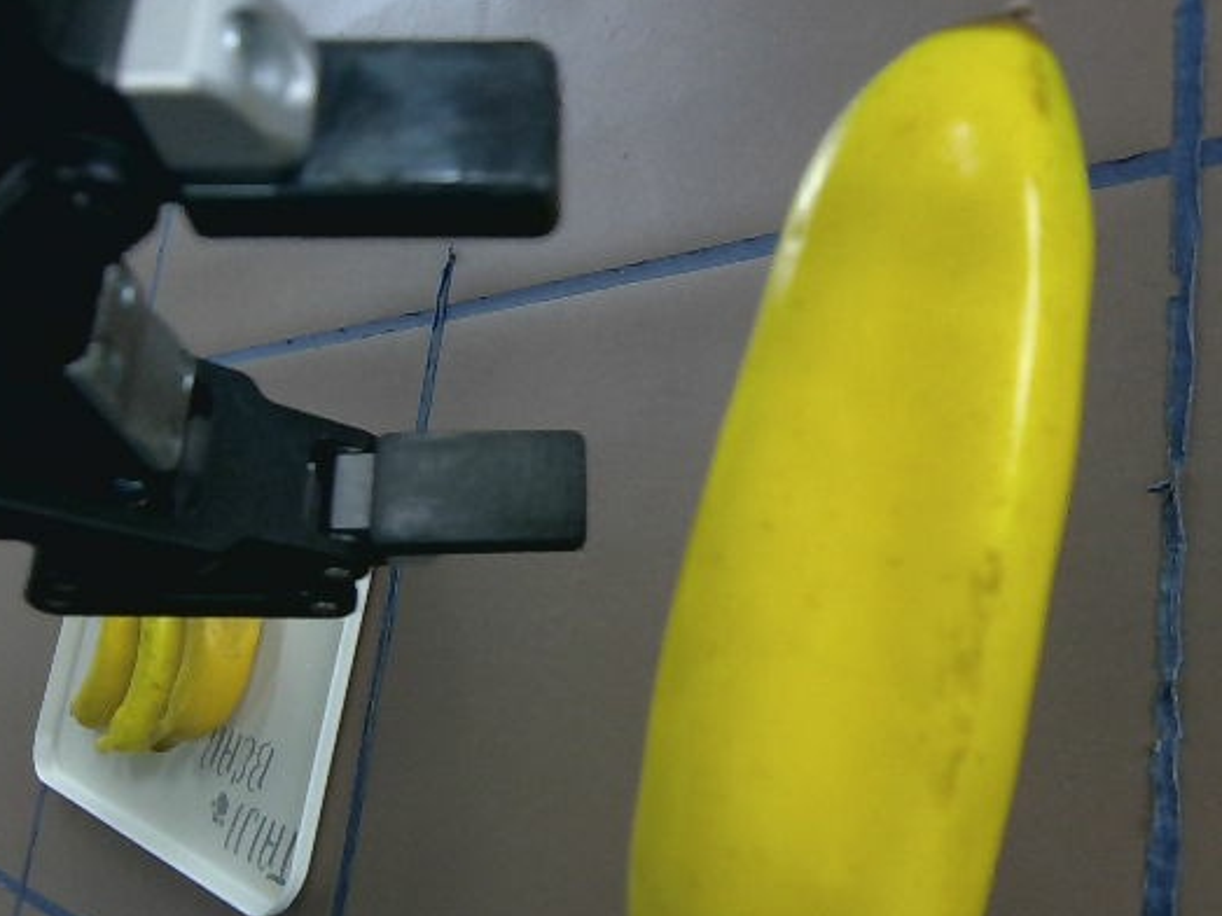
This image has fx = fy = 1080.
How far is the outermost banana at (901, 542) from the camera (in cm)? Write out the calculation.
True size ≈ 4.2 cm
Endpoints: (701, 505), (1053, 570)
Size in the image = √((1053 − 701)² + (570 − 505)²) = 358 px
Distance from the camera = focal length × true size ÷ size in the image = 1080 × 4.2 ÷ 358 = 12.7 cm
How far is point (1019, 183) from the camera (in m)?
0.12
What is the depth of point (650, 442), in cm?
48.5
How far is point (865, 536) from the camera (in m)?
0.12
